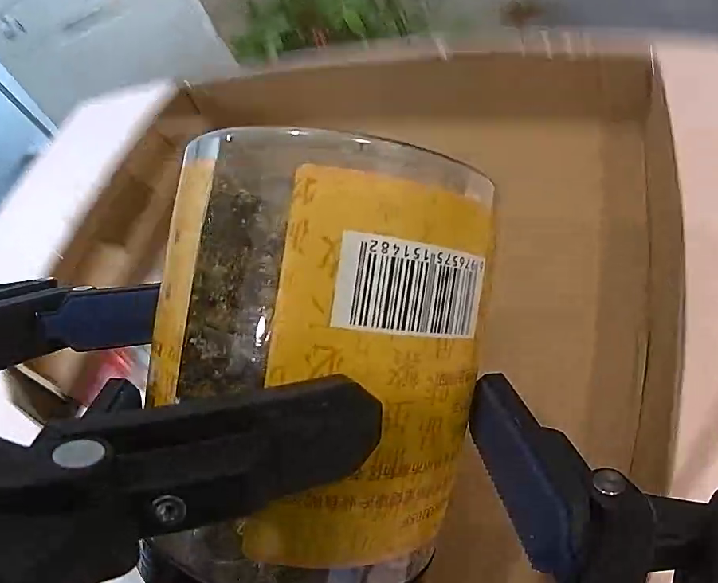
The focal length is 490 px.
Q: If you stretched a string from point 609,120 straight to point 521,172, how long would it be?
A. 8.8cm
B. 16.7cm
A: A. 8.8cm
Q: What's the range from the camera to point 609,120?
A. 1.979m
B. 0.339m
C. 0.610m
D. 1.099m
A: B. 0.339m
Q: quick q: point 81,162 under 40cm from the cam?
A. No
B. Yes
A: A. No
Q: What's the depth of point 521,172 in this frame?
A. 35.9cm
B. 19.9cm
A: A. 35.9cm
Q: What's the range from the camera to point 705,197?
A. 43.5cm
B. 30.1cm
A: B. 30.1cm
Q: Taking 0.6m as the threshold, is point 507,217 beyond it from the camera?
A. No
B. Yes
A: A. No
